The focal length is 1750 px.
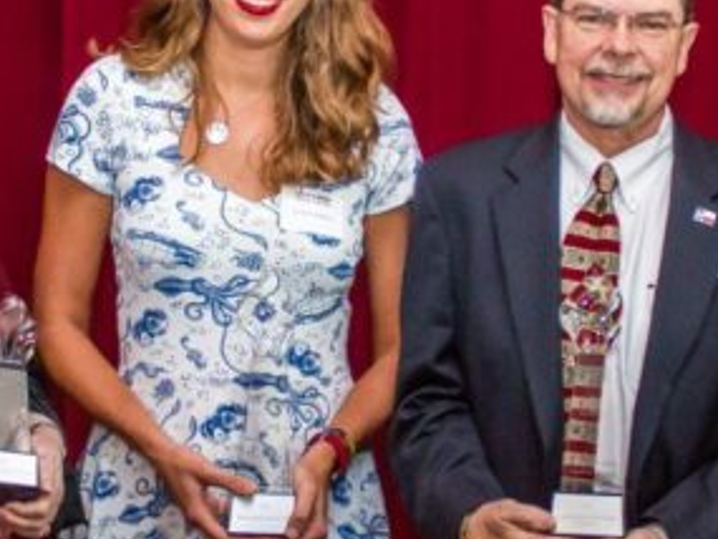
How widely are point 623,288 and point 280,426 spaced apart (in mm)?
601

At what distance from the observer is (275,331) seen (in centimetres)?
266

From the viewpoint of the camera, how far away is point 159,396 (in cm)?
267

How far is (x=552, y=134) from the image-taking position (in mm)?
2490

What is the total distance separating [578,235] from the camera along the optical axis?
2.40m

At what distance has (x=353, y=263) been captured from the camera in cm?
270

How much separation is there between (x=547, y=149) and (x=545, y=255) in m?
0.17

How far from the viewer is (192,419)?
2.66m

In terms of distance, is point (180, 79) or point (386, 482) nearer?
point (180, 79)

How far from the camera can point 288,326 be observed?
2.67 metres

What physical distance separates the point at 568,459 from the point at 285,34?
0.85 m

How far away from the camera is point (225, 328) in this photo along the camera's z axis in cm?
265

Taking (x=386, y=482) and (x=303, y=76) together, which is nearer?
(x=303, y=76)

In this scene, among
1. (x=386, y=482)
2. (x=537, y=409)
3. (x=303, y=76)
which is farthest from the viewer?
(x=386, y=482)

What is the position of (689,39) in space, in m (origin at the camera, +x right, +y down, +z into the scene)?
(0.46, -0.32, 2.45)

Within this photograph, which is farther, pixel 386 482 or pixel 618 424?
pixel 386 482

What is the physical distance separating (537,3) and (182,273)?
3.72 feet

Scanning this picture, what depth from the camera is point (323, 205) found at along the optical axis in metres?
2.67

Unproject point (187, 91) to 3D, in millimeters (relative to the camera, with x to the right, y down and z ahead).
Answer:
(-266, -276, 2711)

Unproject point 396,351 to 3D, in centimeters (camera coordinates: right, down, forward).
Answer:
(6, 13, 277)

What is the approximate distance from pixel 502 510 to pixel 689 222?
47cm

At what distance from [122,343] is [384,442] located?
80 cm

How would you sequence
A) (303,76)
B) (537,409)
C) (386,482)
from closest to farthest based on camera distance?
1. (537,409)
2. (303,76)
3. (386,482)
